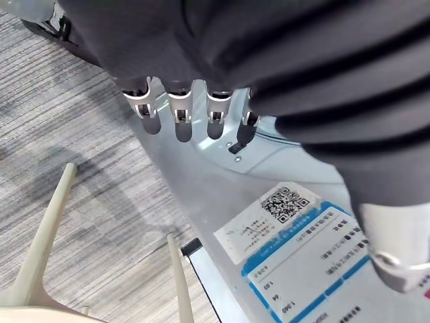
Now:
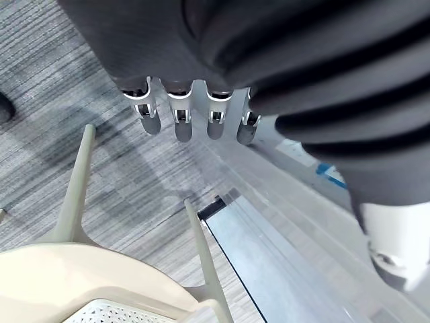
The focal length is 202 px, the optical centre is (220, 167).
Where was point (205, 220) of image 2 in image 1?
[189, 256]
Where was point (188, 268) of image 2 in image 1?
[170, 306]
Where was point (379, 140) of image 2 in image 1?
on the gripper
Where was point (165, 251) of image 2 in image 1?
[146, 288]
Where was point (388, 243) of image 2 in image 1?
on the gripper
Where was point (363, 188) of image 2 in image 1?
on the gripper
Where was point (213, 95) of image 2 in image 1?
on the gripper
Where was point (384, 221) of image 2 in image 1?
on the gripper
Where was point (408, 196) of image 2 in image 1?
on the gripper
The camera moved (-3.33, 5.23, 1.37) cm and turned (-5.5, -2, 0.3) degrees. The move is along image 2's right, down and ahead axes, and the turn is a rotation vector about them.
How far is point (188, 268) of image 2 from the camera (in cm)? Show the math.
Match in image 1: (170, 306)
Lens distortion: small
With the camera's turn undone = (170, 306) rotated by (5.5, 2, -0.3) degrees = (181, 278)
Shift in y = 278 - 268 = 10 px
Pixels from centre = 278 - 167 = 111 px
Depth = (focal length * move down - pixels from centre * move ahead) / shift = (202 * 5.23 - 111 * 1.37) / 10 = (1056.46 - 152.07) / 10 = 904.39 / 10 = 90.4 cm
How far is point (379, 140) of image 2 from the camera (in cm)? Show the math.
Match in image 1: it moves with the camera, so can't triangulate
Estimated depth ~ 5.5 cm
